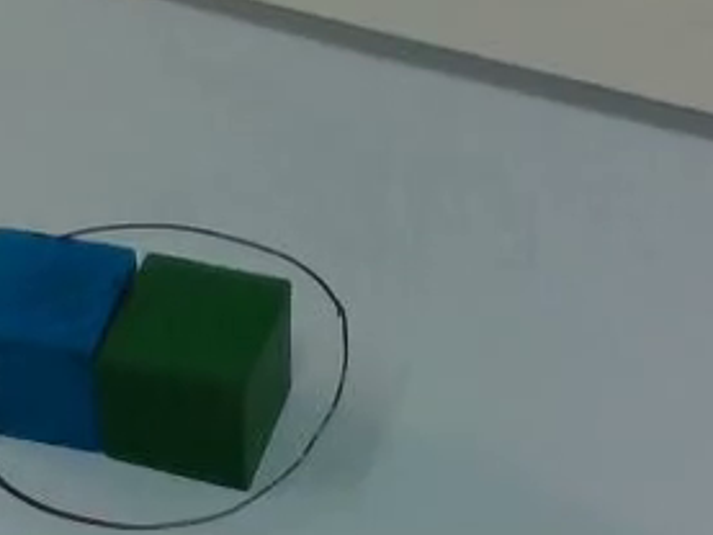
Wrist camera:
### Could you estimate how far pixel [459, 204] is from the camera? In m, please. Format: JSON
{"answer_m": 0.610}

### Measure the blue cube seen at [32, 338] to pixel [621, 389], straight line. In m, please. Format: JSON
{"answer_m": 0.200}

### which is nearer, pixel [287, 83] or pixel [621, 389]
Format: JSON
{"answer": "pixel [621, 389]"}

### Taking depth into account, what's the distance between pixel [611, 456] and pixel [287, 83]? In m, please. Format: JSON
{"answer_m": 0.233}

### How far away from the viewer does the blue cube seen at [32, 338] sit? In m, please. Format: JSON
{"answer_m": 0.473}

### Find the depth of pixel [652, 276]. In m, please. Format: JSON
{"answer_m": 0.583}

